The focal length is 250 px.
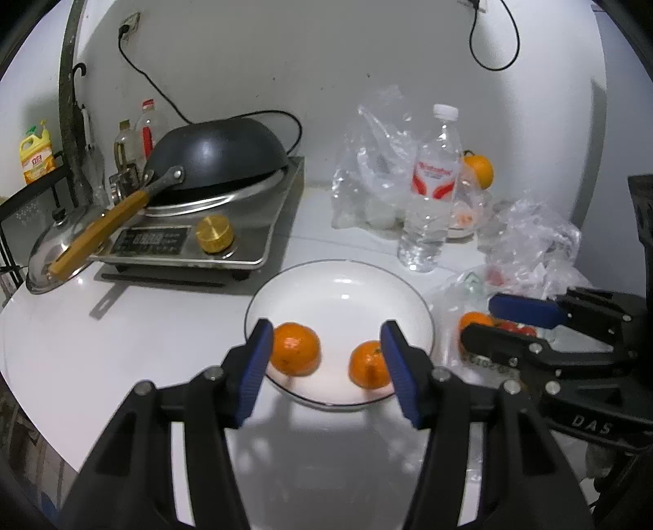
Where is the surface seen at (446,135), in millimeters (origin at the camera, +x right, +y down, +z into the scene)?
(147, -155, 248)

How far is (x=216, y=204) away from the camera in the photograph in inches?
12.19

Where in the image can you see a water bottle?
(431, 195)

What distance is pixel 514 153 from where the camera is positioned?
52.0cm

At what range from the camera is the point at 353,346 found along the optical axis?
0.23 metres

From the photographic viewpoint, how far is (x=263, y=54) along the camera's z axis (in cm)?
44.1

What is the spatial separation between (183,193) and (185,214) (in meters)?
0.05

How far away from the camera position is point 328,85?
1.612 feet

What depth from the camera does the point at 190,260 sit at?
241 millimetres

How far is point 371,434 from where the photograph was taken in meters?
0.16

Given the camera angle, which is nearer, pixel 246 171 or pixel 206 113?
pixel 246 171

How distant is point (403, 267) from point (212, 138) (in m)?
0.36

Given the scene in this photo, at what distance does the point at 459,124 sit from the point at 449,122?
387 millimetres

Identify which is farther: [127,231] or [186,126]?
[186,126]

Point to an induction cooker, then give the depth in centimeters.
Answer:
(204, 228), 23.5 centimeters

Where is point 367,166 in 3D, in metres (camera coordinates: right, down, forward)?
(0.066, -0.150, 0.364)

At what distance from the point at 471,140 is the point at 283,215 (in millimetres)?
534

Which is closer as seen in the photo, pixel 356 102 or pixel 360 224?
pixel 360 224

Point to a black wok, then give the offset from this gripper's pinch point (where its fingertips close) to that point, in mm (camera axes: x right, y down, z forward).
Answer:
[220, 159], offset (-161, -197, 211)

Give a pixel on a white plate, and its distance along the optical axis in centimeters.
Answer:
(343, 285), 29.1 centimeters

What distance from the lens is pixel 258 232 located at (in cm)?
26.7
